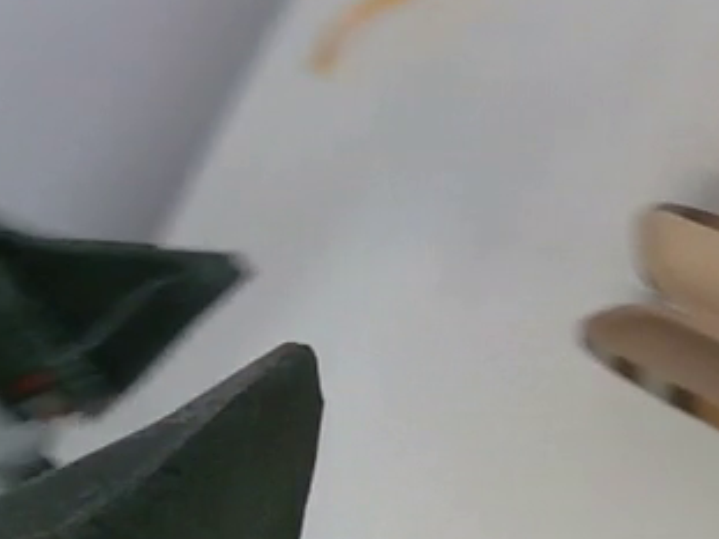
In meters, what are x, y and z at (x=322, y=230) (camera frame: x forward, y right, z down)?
(0.699, -0.022, -0.027)

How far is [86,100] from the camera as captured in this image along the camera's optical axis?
82.8 centimetres

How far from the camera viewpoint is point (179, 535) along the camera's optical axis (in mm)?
102

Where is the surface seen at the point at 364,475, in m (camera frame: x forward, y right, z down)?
(0.590, 0.005, 0.119)

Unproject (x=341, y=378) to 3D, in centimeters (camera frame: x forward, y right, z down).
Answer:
(63.3, -0.8, 6.7)

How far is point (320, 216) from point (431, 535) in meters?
0.25

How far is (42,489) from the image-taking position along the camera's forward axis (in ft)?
0.33

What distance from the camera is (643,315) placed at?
474mm

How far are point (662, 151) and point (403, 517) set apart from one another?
0.812ft

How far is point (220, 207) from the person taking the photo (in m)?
0.79

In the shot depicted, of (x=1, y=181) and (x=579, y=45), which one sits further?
(x=1, y=181)

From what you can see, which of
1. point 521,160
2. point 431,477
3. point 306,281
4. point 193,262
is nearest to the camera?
point 193,262

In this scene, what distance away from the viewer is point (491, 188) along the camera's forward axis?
60.5cm

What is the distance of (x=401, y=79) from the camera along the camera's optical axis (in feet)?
2.30

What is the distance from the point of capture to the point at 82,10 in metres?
0.81

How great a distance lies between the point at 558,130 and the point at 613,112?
3.8cm

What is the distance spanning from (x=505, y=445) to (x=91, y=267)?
23.9cm

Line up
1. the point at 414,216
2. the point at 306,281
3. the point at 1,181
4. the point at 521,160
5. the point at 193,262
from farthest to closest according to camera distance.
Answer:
the point at 1,181 > the point at 306,281 > the point at 414,216 > the point at 521,160 > the point at 193,262

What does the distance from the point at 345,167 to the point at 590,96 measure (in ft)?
0.64

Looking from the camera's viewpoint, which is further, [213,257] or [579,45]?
[579,45]

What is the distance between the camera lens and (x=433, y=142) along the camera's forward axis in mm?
656

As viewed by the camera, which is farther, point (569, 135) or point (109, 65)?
point (109, 65)

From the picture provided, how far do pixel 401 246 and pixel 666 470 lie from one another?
24.3 cm
